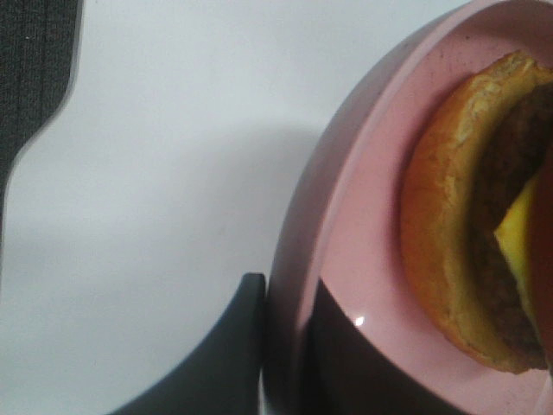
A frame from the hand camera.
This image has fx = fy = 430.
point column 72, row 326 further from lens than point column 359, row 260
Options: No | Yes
Yes
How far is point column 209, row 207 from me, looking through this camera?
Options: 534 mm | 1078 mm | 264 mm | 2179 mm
264 mm
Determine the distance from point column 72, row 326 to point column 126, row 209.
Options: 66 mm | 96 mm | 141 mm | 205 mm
66 mm
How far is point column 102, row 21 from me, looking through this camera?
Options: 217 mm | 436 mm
217 mm
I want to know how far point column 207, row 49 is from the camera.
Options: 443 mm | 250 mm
250 mm
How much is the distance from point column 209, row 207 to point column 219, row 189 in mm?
13 mm
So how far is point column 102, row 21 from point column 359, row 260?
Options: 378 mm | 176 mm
176 mm
